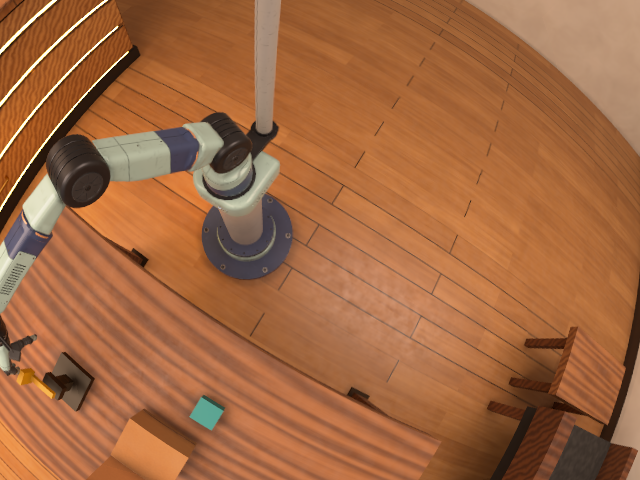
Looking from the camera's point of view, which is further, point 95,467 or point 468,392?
point 468,392

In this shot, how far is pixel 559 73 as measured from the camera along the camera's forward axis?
8.709 ft

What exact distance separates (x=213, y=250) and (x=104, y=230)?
68.5cm

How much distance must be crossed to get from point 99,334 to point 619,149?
15.311 feet

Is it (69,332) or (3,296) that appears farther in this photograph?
(69,332)

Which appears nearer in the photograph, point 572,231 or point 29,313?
point 29,313

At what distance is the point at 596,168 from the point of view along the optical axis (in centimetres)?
237.6

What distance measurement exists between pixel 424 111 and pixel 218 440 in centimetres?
222.7

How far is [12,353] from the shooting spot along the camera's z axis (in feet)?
1.396

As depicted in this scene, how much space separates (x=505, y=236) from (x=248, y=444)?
1.967m

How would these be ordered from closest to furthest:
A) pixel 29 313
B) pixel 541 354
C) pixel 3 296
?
pixel 3 296 < pixel 29 313 < pixel 541 354

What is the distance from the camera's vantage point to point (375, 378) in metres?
1.635

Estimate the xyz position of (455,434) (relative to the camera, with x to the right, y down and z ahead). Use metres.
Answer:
(0.809, 1.161, 1.612)

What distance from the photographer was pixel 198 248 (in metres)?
1.657

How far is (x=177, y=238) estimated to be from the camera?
5.416ft

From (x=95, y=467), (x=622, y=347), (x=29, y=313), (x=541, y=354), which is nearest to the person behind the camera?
(x=95, y=467)

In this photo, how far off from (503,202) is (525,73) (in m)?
1.614

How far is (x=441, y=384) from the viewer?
1.677 meters

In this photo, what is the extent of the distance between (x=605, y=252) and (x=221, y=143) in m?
3.129

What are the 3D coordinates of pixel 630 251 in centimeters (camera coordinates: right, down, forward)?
(308.1, 11.4, 223.3)

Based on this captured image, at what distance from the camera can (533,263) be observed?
196.8 centimetres

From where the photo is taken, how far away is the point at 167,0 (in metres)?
2.067

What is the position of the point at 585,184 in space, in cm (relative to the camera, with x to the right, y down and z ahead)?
(241.0, -50.4, 227.9)
